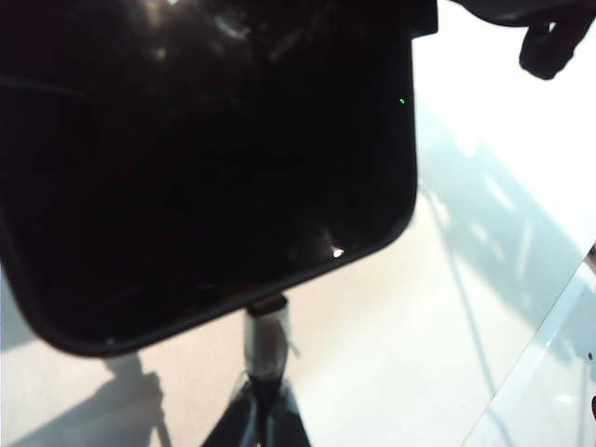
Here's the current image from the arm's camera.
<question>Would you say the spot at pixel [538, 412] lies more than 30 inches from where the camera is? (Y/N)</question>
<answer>N</answer>
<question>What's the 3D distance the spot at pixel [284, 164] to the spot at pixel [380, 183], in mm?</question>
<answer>24 millimetres</answer>
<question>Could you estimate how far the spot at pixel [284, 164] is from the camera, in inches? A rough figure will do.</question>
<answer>3 inches</answer>
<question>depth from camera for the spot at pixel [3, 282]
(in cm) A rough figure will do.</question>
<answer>14 centimetres</answer>
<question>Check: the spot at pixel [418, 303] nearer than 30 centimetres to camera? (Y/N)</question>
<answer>Y</answer>
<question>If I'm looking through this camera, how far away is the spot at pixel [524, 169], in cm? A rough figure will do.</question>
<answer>34 centimetres</answer>
